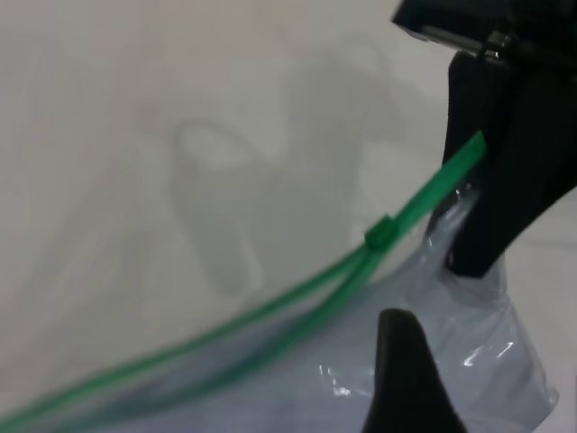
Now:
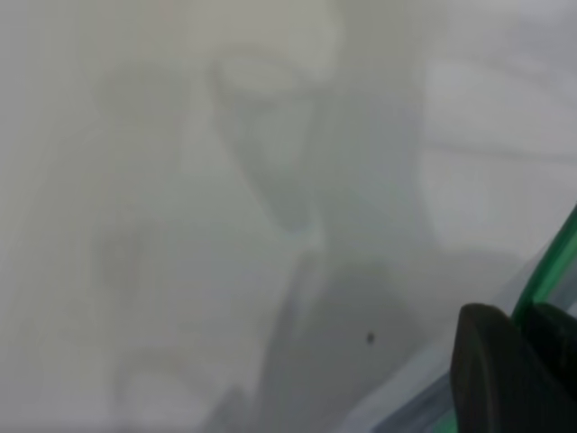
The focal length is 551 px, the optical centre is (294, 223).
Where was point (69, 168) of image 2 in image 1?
[13, 172]
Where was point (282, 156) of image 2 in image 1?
[201, 185]
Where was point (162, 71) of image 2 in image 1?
[109, 104]
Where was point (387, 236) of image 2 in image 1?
[281, 263]
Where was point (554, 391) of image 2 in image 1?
on the gripper
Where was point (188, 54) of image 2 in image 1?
[135, 92]
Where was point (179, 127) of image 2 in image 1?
[115, 151]
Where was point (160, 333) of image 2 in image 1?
[64, 317]
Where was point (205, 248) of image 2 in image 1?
[118, 253]
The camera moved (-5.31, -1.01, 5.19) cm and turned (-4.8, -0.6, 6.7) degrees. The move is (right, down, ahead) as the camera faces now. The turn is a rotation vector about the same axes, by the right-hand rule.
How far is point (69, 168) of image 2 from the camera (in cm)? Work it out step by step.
Same point in image 1: (13, 172)
Lens distortion: small
Corrected for the turn = (13, 172) rotated by (4.8, 0.6, -6.7) degrees = (11, 159)
Parallax in x = 11 - 69 = -58 px
Pixels from centre = 11 - 294 = -283 px
Depth = (focal length * move right - pixels from centre * move ahead) / parallax = (551 * (-5.31) - (-283) * 5.19) / (-58) = (-2925.81 - (-1468.77)) / (-58) = -1457.04 / (-58) = 25.1 cm
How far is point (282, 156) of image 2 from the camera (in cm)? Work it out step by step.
Same point in image 1: (201, 185)
Lens distortion: small
Corrected for the turn = (201, 185) rotated by (4.8, 0.6, -6.7) degrees = (200, 149)
Parallax in x = 200 - 282 = -82 px
Pixels from centre = 200 - 294 = -94 px
Depth = (focal length * move right - pixels from centre * move ahead) / parallax = (551 * (-5.31) - (-94) * 5.19) / (-82) = (-2925.81 - (-487.86)) / (-82) = -2437.95 / (-82) = 29.7 cm
